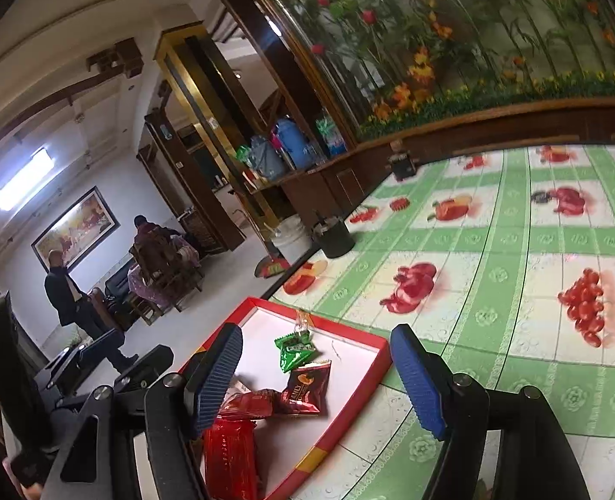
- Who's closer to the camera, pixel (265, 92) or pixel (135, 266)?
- Pixel (135, 266).
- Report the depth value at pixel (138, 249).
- Approximately 2.56 metres.
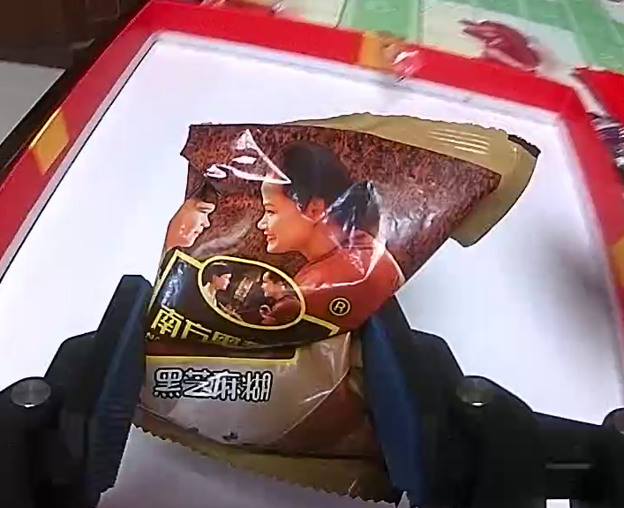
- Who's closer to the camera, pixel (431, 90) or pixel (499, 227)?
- Pixel (499, 227).
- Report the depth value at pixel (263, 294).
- Approximately 0.11 metres.
